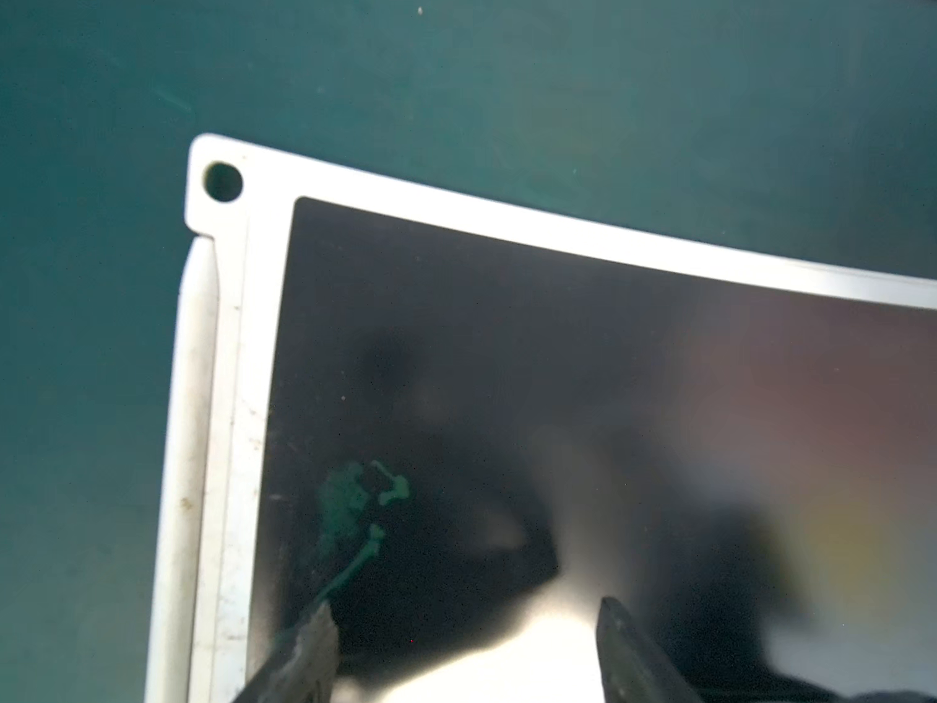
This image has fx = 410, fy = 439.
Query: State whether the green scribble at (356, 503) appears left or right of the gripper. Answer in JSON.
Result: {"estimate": "left"}
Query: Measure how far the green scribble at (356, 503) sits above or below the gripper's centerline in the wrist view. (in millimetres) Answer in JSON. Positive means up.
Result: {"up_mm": 17}
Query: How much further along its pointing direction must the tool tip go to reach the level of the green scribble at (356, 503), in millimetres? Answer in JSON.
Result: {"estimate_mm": 13}
